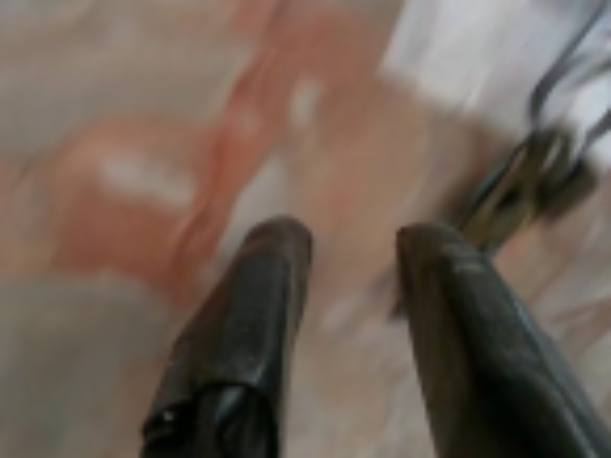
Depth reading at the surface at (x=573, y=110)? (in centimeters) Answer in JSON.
{"answer_cm": 13.4}

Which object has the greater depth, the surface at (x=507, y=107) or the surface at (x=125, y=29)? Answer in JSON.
{"answer": "surface at (x=507, y=107)"}

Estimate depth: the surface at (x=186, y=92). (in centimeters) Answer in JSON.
{"answer_cm": 11.4}

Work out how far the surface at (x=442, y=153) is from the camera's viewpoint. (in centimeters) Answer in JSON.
{"answer_cm": 13.6}

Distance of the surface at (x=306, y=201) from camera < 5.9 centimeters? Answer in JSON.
{"answer": false}

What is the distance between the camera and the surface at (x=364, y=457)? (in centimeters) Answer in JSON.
{"answer_cm": 19.3}

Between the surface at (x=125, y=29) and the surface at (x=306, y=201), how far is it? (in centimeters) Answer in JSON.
{"answer_cm": 6.8}

